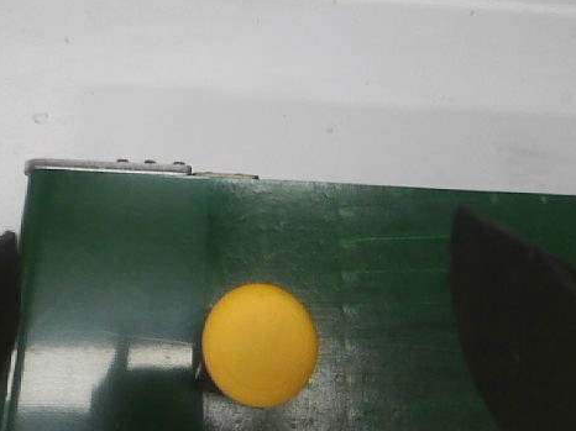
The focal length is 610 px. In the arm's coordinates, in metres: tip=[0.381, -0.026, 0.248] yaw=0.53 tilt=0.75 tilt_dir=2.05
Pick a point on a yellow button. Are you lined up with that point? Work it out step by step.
Yellow button: pixel (258, 336)
Where the gripper would land if lowered vertically: (208, 335)
Gap right in the image ≈ 0.016 m
Gap up in the image ≈ 0.000 m
Image right, in the arm's axes = (cos(yaw), sin(yaw)) = (cos(0.53), sin(0.53)) = (0.863, 0.506)
Image up, in the arm's axes = (-sin(yaw), cos(yaw)) = (-0.506, 0.863)
Move = gap right × image right + gap up × image up = 0.016 × (0.863, 0.506) + 0.000 × (-0.506, 0.863) = (0.014, 0.008) m
New position = tip + move = (0.381, -0.026) + (0.014, 0.008) = (0.395, -0.018) m
Length of the move = √(0.014² + 0.008²) = 0.016 m
Lined up (within 0.02 m)? 0.016 < 0.02, so yes
